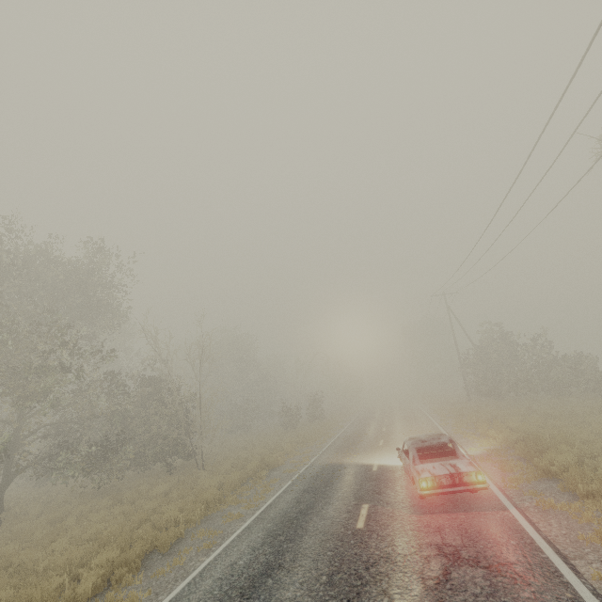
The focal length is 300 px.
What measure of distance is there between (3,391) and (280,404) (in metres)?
33.1

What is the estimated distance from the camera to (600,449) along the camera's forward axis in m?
10.6

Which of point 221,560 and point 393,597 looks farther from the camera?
point 221,560

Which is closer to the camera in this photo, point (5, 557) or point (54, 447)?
point (5, 557)

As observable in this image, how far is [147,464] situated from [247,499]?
10.6 metres

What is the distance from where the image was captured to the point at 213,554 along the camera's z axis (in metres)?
7.59

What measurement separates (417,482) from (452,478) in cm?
92

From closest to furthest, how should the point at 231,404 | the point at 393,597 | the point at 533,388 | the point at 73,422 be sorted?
the point at 393,597, the point at 73,422, the point at 533,388, the point at 231,404

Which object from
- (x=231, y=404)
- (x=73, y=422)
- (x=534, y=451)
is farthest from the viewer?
(x=231, y=404)

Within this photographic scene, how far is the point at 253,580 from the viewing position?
6.02 metres

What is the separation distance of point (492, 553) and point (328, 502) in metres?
4.91

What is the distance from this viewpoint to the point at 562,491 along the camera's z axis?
26.9 feet

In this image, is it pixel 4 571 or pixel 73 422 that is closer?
pixel 4 571

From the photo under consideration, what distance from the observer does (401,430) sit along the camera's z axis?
20.4 meters

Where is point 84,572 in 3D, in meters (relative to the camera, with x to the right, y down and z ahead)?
(-5.16, 6.46, 7.17)

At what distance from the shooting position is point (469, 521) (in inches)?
275

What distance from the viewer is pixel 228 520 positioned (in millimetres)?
10023

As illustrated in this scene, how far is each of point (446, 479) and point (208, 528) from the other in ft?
24.8

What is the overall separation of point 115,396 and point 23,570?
9.88 metres

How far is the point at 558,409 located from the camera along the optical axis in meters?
18.7

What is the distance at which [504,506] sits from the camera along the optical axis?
7.57 meters

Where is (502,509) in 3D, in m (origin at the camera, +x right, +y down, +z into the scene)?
(4.98, 5.14, 7.43)
